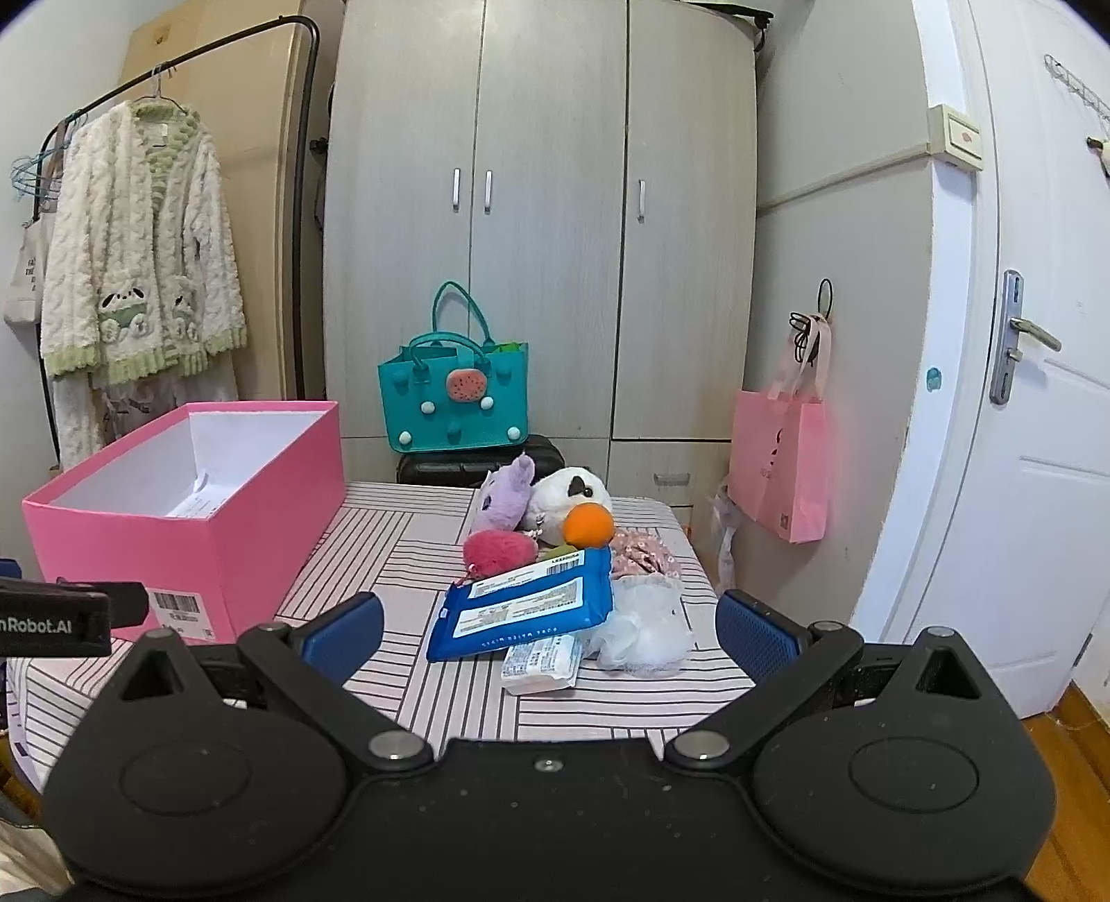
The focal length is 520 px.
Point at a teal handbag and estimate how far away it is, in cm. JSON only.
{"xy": [452, 389], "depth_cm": 100.1}
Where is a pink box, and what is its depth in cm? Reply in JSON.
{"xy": [233, 537], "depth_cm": 28.6}
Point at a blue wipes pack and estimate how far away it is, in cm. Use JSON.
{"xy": [556, 596], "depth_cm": 32.5}
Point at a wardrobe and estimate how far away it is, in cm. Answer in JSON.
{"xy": [560, 157], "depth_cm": 102.7}
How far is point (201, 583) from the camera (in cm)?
26.5
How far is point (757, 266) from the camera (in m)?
1.194
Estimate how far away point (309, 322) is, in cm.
131.2
